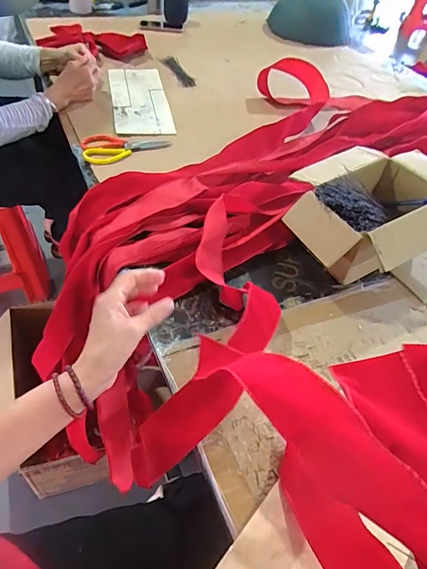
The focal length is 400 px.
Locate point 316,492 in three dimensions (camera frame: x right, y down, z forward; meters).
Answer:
(0.106, 0.220, 0.434)

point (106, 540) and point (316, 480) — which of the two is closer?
point (316, 480)

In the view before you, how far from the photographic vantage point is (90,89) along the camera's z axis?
1.00 m

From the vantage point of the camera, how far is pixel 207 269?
0.65 metres

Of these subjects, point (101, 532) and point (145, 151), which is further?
point (145, 151)

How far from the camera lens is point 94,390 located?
0.39m

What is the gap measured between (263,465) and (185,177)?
1.748 ft

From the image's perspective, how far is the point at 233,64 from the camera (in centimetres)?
134.0

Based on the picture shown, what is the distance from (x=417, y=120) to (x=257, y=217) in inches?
19.75

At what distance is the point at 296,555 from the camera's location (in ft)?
1.40

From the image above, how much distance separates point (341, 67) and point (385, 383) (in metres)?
1.54

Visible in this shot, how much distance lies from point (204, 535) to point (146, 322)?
0.30m

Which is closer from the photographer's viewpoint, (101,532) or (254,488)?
(254,488)

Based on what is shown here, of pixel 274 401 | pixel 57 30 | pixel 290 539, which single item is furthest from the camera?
pixel 57 30

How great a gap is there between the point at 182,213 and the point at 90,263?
191mm

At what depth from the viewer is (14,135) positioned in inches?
36.46

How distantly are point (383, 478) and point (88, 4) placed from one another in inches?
77.97

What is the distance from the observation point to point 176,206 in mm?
722

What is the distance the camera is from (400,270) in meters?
0.73

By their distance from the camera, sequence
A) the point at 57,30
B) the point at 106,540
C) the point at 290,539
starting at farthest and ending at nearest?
the point at 57,30, the point at 106,540, the point at 290,539

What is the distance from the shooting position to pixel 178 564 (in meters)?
0.50

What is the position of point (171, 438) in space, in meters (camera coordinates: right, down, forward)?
(-0.053, 0.188, 0.485)

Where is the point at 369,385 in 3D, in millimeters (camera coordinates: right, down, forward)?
(127, 83, 343)
